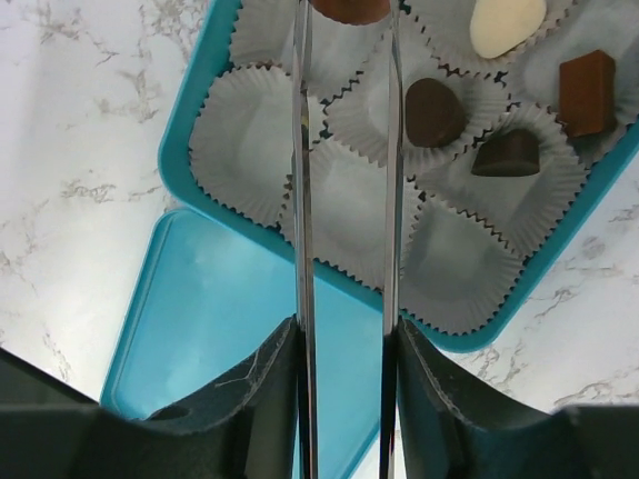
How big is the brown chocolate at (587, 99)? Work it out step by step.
Physical size: about 3.6 cm
Endpoints: (586, 55), (588, 135)
Size in the image = sqrt((588 - 586)^2 + (135 - 55)^2) = 80 px
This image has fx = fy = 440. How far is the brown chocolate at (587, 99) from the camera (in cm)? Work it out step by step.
Distance = focal length * physical size / size in the image = 440 * 3.6 / 80 = 19.8 cm
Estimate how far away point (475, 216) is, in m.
0.215
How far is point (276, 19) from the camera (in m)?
0.226
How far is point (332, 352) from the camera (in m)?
0.287
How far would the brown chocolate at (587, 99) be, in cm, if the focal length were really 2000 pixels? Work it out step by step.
Distance = focal length * physical size / size in the image = 2000 * 3.6 / 80 = 90.0 cm
